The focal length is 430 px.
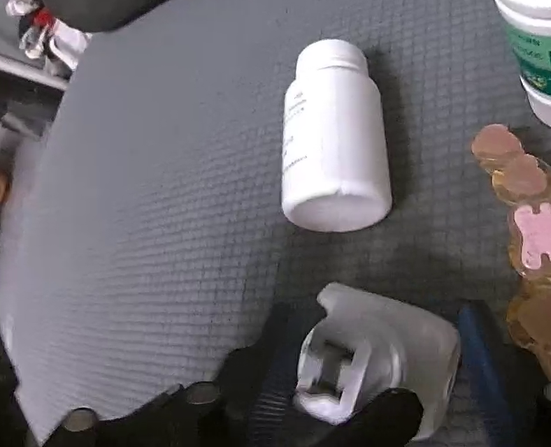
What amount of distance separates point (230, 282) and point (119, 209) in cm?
14.0

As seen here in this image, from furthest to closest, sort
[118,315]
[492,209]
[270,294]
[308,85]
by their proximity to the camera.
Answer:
1. [118,315]
2. [270,294]
3. [308,85]
4. [492,209]

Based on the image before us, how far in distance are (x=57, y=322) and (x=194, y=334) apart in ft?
0.623

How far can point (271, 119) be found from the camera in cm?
23.8

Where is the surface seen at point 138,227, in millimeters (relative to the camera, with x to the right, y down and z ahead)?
(-96, 3, 291)

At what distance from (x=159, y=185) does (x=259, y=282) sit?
12.1 centimetres

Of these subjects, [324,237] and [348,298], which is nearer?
[348,298]

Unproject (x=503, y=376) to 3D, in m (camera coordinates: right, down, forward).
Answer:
(0.046, 0.033, 0.078)

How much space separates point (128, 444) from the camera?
0.248ft

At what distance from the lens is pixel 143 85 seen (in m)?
0.359

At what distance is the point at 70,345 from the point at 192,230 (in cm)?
16.6

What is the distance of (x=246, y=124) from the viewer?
0.822ft

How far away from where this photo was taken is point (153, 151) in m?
0.308

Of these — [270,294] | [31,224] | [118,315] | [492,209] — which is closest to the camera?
[492,209]

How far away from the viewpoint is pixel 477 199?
153 millimetres

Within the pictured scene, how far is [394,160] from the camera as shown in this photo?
0.181 metres

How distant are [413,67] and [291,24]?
0.340ft

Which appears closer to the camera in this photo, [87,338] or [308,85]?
[308,85]

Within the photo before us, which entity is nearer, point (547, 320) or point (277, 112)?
point (547, 320)

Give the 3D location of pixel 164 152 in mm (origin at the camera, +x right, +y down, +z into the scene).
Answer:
(-80, -48, 298)

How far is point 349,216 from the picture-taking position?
161mm

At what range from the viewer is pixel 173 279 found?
25.1 cm

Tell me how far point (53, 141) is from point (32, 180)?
1.502 metres
